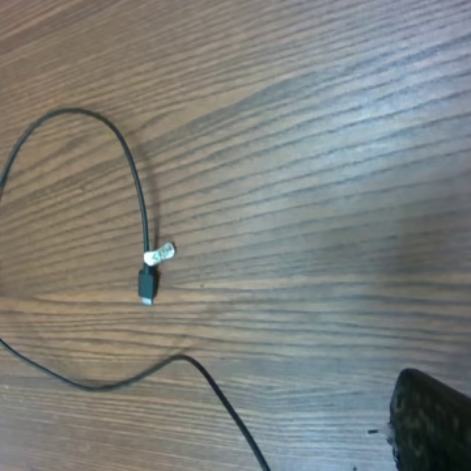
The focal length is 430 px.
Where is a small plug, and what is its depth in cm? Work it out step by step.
Pixel: (148, 276)
Opposite edges: (148, 266), (148, 304)
Apparent size = 304 - 266 = 38 px
Real size ≈ 2.9 cm
Depth = focal length * real size / apparent size = 430 * 2.9 / 38 = 32.8 cm
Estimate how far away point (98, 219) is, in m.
0.325
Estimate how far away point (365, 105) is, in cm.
23.7
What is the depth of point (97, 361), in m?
0.343
